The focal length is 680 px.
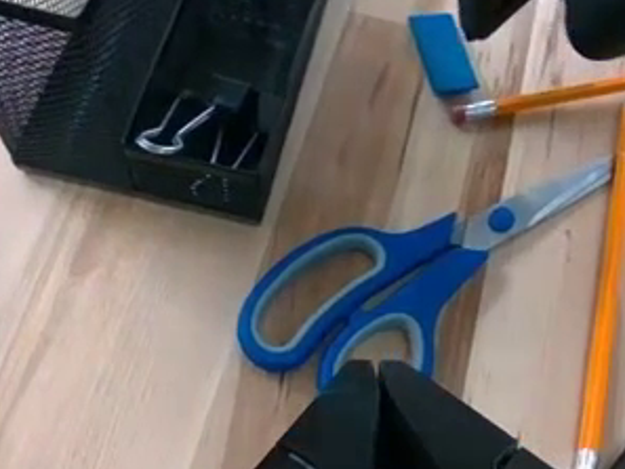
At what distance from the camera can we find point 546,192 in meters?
0.286

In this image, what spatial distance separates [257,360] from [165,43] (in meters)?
0.129

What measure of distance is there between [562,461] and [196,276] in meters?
0.152

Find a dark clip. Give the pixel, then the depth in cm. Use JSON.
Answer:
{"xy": [184, 120], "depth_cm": 27.3}

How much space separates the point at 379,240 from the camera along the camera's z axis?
0.877 ft

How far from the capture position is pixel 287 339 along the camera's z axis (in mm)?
255

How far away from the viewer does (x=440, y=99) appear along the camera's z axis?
1.010ft

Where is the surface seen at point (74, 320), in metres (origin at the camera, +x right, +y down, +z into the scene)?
(-0.088, 0.032, 0.253)

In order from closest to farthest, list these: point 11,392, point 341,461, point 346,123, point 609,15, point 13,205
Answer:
point 341,461
point 609,15
point 11,392
point 13,205
point 346,123

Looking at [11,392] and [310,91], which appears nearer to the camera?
[11,392]

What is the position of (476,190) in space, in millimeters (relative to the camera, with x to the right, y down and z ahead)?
(69, -18, 288)

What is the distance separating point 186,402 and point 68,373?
0.144ft

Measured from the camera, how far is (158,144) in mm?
264

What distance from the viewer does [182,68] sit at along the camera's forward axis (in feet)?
0.924

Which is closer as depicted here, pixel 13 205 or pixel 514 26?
pixel 13 205

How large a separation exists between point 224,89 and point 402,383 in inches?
8.44

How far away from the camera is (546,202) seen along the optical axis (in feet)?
0.933

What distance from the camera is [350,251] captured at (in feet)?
0.892
